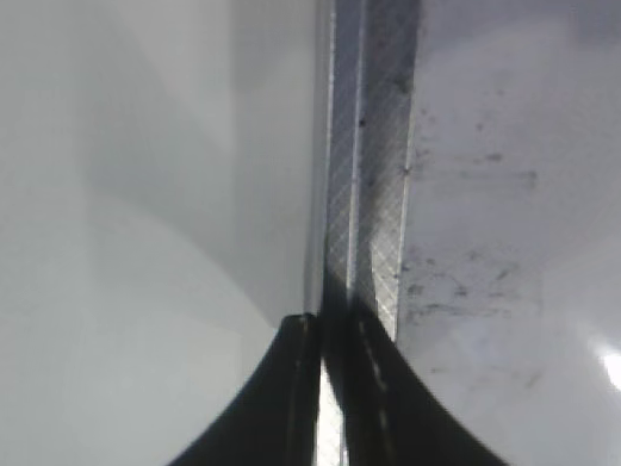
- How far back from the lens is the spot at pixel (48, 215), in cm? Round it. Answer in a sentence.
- The depth of the spot at pixel (48, 215) is 11 cm.
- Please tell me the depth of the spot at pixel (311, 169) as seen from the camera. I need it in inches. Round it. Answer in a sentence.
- The spot at pixel (311, 169) sits 4 in from the camera.
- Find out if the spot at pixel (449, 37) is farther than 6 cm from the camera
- yes
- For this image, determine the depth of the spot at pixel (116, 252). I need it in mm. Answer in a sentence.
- The camera is separated from the spot at pixel (116, 252) by 111 mm.
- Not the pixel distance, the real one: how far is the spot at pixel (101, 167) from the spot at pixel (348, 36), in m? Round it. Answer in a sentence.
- distance from the spot at pixel (101, 167) to the spot at pixel (348, 36) is roughly 0.05 m
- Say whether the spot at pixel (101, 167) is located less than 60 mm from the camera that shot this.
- no
